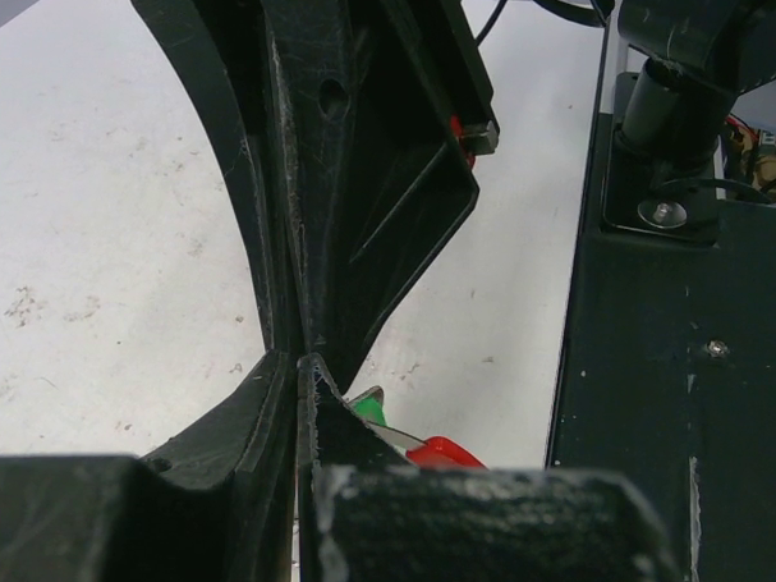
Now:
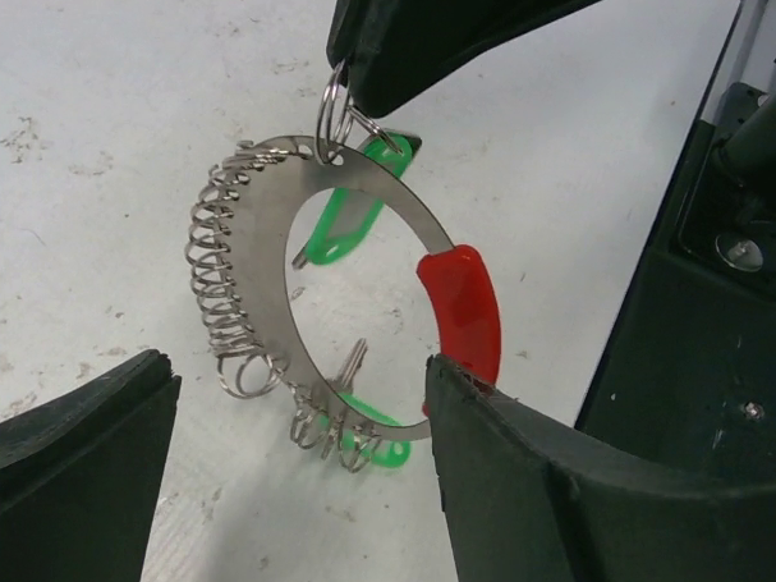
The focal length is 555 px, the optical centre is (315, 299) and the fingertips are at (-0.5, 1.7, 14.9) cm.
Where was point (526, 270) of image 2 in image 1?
[473, 287]
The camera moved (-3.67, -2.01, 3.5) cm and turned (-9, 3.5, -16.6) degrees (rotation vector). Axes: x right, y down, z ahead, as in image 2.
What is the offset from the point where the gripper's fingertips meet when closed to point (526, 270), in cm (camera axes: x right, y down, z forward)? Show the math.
Match in image 1: (473, 287)
Lens distortion: small
With the camera's turn undone = (473, 287) rotated by (9, -3.5, 16.6) degrees = (448, 242)
Disparity in x = 448 - 526 = -78 px
Pixels from centre = 448 - 315 = 133 px
Depth = (focal length * move right - pixels from centre * move ahead) / disparity = (555 * (-3.67) - 133 * 3.5) / (-78) = (-2036.85 - 465.5) / (-78) = -2502.35 / (-78) = 32.1 cm
Right of the camera = (x - centre x) * depth / focal length = (526 - 315) * 32.1 / 555 = 12.2 cm
Down from the camera = (y - centre y) * depth / focal length = (270 - 299) * 32.1 / 555 = -1.7 cm
Offset = (right, down, depth) - fingertips = (12.2, -1.7, 32.1) - (-0.5, 1.7, 14.9) = (12.7, -3.4, 17.2) cm
Between the fingers? no
